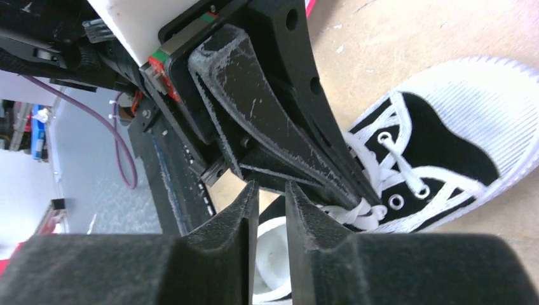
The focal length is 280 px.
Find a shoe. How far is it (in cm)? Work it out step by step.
Pixel: (442, 141)
Edges: (400, 84), (467, 212)
Size in the image = sqrt((467 - 400)^2 + (212 - 84)^2) = 144 px
Physical size ≈ 8.7 cm
Distance from the camera = focal length * physical size / size in the image = 280 * 8.7 / 144 = 16.9 cm
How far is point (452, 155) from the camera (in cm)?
15.5
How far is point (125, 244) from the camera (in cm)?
3.4
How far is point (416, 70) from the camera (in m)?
0.207
